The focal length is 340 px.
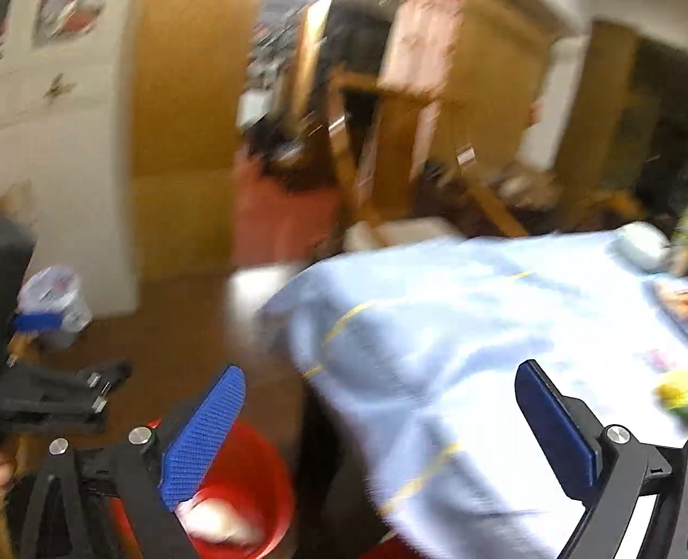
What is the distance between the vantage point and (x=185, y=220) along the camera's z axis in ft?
4.952

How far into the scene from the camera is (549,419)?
0.078 meters

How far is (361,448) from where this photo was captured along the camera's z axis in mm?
220

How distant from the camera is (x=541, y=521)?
0.468ft

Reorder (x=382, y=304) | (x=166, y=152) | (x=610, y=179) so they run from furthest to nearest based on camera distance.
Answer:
(x=610, y=179)
(x=166, y=152)
(x=382, y=304)

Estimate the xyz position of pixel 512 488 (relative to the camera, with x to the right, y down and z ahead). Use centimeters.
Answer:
(10.3, 13.6, 16.5)

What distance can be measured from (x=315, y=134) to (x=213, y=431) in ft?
10.951

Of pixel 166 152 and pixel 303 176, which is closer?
pixel 166 152

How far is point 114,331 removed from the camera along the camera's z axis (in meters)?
1.122

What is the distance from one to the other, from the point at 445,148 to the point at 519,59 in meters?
0.933

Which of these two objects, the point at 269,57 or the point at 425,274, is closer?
the point at 425,274

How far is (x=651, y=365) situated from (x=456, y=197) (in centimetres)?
161.5

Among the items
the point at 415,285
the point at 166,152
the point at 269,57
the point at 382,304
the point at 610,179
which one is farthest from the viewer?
the point at 269,57

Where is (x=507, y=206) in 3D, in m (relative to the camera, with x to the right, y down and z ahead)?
(1.049, -0.476, 1.956)

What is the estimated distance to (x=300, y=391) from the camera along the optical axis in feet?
3.688

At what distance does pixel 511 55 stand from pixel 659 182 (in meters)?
3.487

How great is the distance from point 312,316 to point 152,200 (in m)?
1.427

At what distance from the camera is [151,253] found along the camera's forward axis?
1.495 meters

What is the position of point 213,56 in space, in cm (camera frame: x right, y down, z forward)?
(-59.0, -93.6, 113.0)

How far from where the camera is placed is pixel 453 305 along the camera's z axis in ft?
1.060

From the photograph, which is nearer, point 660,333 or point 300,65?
point 660,333

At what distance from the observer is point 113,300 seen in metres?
1.165

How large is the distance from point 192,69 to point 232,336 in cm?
113.7
